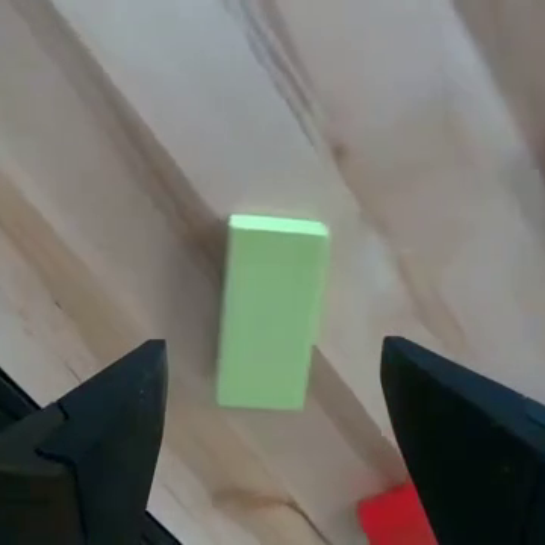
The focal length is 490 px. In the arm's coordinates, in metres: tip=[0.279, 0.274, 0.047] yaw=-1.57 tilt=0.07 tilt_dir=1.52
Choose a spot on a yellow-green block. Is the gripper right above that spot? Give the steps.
Yellow-green block: at (268, 309)
Where the gripper would land: (279, 285)
Offset right in the picture ≈ -0.003 m
Offset up in the picture ≈ -0.008 m
Picture right, in the arm's axes = (cos(yaw), sin(yaw)) = (cos(-1.57), sin(-1.57)) = (0.001, -1.000)
Picture up, in the arm's axes = (-sin(yaw), cos(yaw)) = (1.000, 0.001)
Move = offset right × picture right + offset up × picture up = -0.003 × (0.001, -1.000) + (-0.008) × (1.000, 0.001) = (-0.008, 0.003) m
Target = tip + move = (0.279, 0.274) + (-0.008, 0.003) = (0.271, 0.277) m
Length of the move = √((-0.008)² + 0.003²) = 0.009 m
Lined up (within 0.02 m)? 0.009 < 0.02, so yes
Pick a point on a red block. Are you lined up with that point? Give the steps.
Red block: at (391, 513)
Where the gripper would land: (279, 285)
Offset right in the picture ≈ 0.047 m
Offset up in the picture ≈ -0.097 m
Picture right, in the arm's axes = (cos(yaw), sin(yaw)) = (cos(-1.57), sin(-1.57)) = (0.001, -1.000)
Picture up, in the arm's axes = (-sin(yaw), cos(yaw)) = (1.000, 0.001)
Move = offset right × picture right + offset up × picture up = 0.047 × (0.001, -1.000) + (-0.097) × (1.000, 0.001) = (-0.097, -0.047) m
Target = tip + move = (0.279, 0.274) + (-0.097, -0.047) = (0.182, 0.227) m
Length of the move = √((-0.097)² + (-0.047)²) = 0.108 m
Lined up (within 0.02 m)? 0.108 ≥ 0.02, so no
